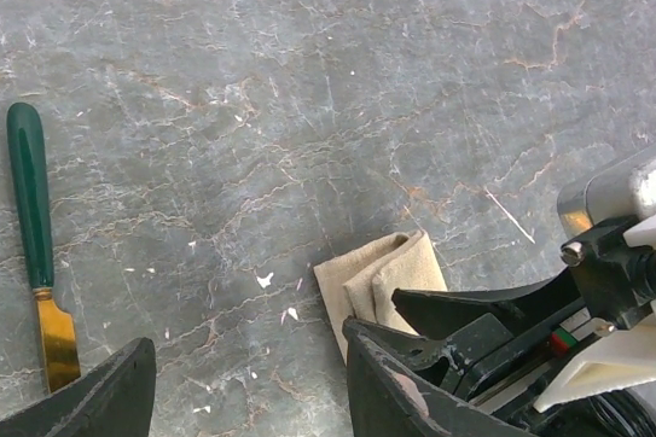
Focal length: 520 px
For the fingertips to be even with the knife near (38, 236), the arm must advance 3.1 inches.
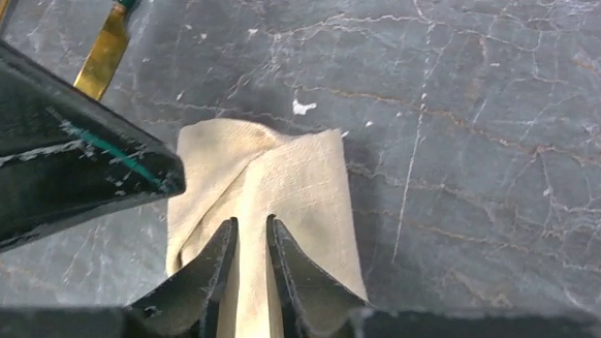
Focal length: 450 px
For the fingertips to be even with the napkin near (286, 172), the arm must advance 0.8 inches.
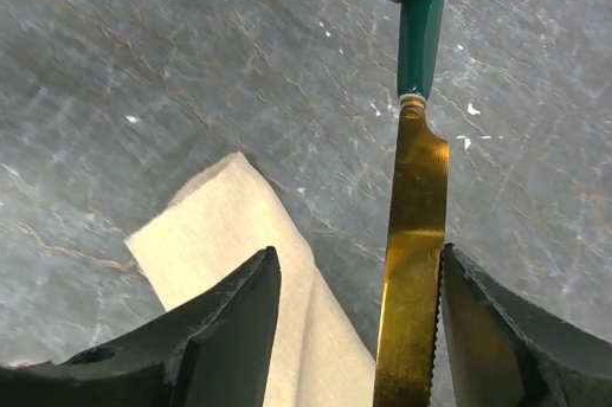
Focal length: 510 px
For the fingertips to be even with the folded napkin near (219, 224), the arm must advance 3.3 inches.
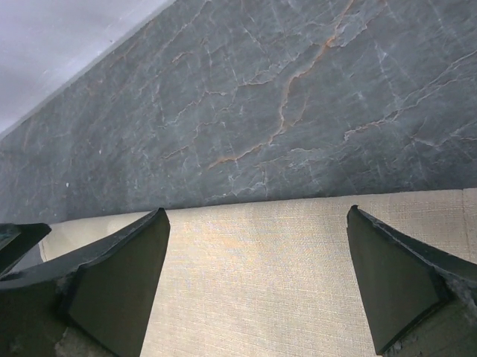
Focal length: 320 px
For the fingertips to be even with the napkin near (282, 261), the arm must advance 0.6 inches.
